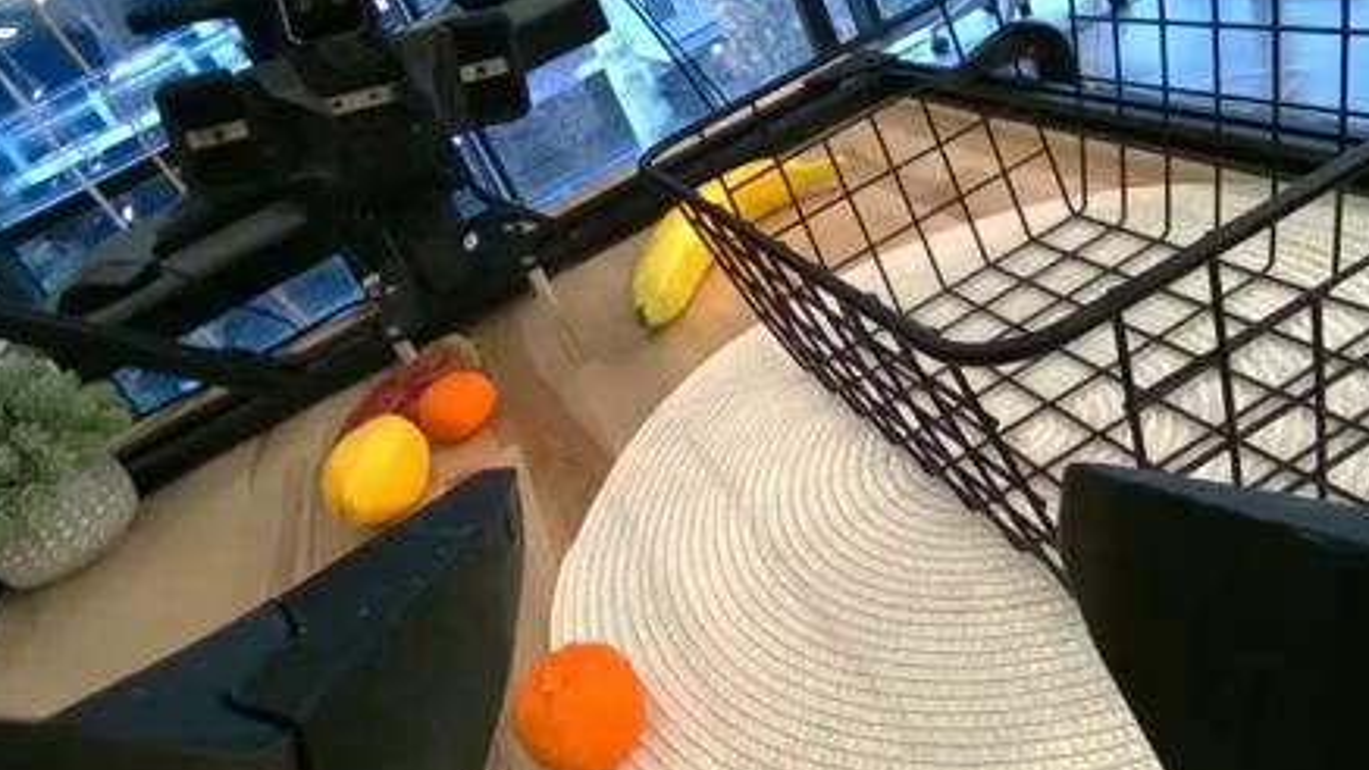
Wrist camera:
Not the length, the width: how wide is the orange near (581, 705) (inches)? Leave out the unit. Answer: 1.6
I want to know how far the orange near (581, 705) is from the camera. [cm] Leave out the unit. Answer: 31.4
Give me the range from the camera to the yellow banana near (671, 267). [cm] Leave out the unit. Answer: 60.5
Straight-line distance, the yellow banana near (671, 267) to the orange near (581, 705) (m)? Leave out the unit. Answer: 0.331
